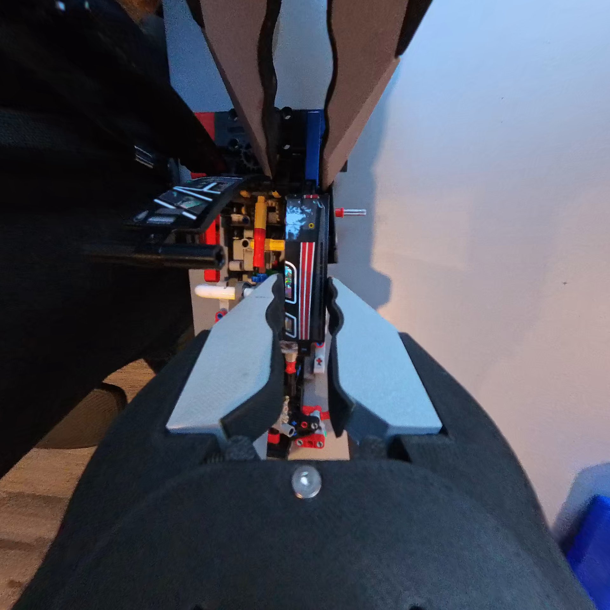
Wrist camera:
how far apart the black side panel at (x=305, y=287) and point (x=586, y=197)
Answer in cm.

About 20 centimetres apart.

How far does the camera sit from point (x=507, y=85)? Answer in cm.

Close to 17 centimetres.

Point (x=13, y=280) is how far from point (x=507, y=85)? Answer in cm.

Best guess: 30 centimetres.

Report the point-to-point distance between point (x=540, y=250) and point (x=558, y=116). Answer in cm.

Somewhere around 9 centimetres.

